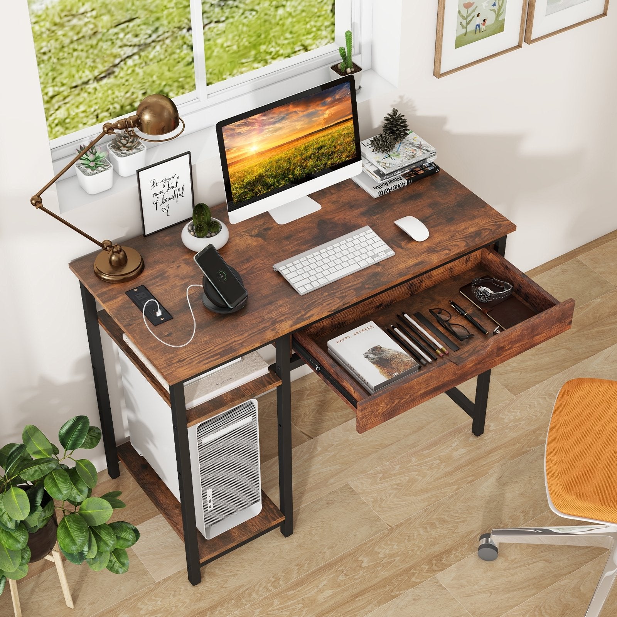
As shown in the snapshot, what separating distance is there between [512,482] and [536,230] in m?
1.10

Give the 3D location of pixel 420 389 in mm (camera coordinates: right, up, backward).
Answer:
(275, -198, -2188)

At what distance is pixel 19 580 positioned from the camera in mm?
2572

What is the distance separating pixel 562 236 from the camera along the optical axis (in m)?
3.58

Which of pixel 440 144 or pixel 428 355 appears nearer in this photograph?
pixel 428 355

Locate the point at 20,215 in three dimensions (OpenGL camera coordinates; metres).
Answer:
(-0.72, 0.23, -2.24)

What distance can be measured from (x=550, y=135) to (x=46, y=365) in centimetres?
191

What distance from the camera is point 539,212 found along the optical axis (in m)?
3.41

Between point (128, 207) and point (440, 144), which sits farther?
point (440, 144)

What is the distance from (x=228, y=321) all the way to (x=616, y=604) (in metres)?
1.35

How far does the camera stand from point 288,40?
2.64 meters

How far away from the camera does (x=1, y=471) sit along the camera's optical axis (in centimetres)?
268

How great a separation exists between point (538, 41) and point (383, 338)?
124 cm

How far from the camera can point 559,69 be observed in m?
3.04

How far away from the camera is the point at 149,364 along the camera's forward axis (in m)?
2.26

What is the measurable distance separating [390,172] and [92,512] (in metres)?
1.23

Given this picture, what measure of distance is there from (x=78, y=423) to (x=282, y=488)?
0.60 meters

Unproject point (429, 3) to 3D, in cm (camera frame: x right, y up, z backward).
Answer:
(35, 89, -261)

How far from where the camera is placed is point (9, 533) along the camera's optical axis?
87.4 inches

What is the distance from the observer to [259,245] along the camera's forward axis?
2418mm
